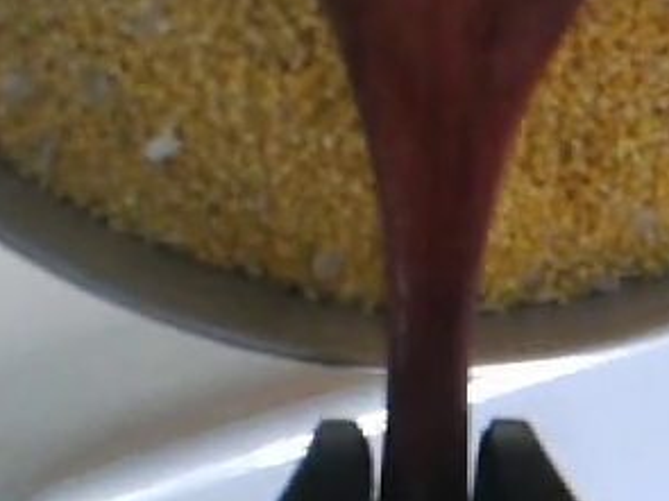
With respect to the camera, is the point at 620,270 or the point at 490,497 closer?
the point at 490,497

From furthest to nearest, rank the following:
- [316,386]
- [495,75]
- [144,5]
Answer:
1. [316,386]
2. [144,5]
3. [495,75]

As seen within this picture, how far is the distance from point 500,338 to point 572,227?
0.64 inches

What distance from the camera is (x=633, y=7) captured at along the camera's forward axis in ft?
0.411

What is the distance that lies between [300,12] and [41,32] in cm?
2.8

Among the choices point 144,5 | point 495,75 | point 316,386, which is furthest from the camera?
point 316,386

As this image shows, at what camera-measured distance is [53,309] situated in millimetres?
196

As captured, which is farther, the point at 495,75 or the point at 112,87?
the point at 112,87

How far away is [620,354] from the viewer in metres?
0.226

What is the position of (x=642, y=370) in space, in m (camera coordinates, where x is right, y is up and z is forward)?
(0.064, -0.025, 0.229)

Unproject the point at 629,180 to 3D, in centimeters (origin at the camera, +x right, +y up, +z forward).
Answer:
(3.5, 0.8, 13.0)

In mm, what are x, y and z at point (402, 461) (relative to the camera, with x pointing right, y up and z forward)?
(6, -19, 101)

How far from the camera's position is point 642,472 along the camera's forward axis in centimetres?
24.6

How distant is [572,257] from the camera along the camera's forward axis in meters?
0.133

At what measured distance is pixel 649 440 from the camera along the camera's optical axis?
0.790ft

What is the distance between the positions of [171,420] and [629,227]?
0.109 metres

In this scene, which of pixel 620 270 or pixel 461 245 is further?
pixel 620 270

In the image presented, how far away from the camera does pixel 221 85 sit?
12.4cm

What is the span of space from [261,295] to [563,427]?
0.385ft

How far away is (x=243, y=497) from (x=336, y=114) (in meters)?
0.121

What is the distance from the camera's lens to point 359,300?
0.137 m

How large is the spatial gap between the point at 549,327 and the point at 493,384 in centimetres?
9.1

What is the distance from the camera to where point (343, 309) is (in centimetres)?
13.7
